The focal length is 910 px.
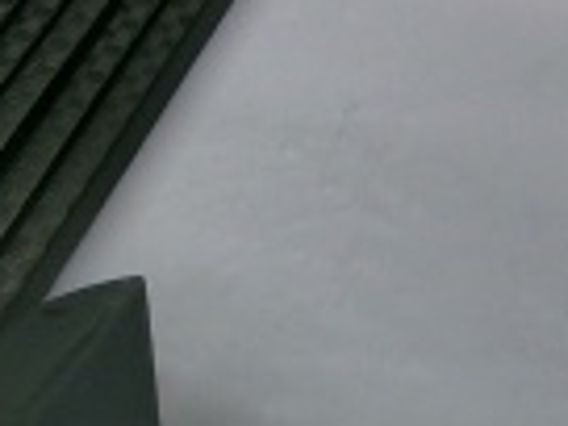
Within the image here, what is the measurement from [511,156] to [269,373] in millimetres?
44

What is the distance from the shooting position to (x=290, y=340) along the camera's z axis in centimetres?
11.0

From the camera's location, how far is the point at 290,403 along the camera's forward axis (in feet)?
0.35

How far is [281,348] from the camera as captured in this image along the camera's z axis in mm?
110

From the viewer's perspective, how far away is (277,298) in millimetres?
113

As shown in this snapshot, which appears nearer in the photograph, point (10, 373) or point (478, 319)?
point (10, 373)

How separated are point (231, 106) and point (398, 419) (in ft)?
0.17

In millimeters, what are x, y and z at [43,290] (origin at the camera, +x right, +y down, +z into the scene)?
(-29, 10, 117)

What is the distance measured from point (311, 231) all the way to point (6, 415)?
0.06 m

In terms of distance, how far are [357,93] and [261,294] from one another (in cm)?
3.3

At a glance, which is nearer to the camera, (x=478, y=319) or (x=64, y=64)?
(x=478, y=319)

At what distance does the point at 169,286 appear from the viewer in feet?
0.38

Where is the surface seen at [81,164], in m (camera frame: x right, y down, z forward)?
(-0.025, -0.006, 0.122)

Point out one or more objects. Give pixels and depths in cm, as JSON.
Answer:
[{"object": "black chopsticks", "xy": [14, 119], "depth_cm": 12.6}]

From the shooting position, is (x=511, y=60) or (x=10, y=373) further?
(x=511, y=60)

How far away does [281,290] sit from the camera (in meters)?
0.11

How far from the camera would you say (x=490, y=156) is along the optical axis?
4.75 inches

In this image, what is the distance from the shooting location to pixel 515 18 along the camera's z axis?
13.3 centimetres
